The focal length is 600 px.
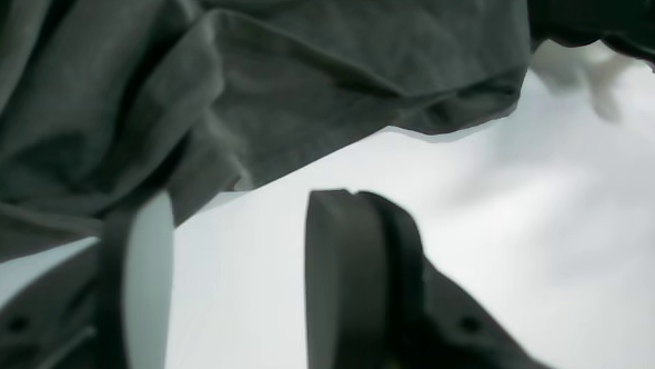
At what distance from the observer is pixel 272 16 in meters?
0.247

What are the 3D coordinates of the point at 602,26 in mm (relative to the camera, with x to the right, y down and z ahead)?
(121, -69, 297)

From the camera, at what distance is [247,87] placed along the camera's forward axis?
0.237 m

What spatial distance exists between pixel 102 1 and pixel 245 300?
0.120m

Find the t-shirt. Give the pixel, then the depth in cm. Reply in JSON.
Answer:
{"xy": [155, 27], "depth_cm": 21.6}

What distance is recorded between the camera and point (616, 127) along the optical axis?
33.9 cm

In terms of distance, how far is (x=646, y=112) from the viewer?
0.351 metres

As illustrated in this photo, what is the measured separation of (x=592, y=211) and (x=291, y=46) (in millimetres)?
171

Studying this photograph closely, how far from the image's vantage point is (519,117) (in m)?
0.319

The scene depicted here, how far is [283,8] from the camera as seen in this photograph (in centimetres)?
24.8

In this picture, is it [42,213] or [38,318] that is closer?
[38,318]

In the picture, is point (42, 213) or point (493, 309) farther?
point (493, 309)

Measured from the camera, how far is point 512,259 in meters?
0.285

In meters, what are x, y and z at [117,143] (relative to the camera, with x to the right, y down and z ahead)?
(-0.074, -0.014, 0.208)

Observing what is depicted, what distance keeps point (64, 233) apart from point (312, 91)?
11.9 cm

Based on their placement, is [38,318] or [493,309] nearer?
[38,318]

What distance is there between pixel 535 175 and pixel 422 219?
0.069 m

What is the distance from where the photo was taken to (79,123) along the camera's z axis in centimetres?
19.8
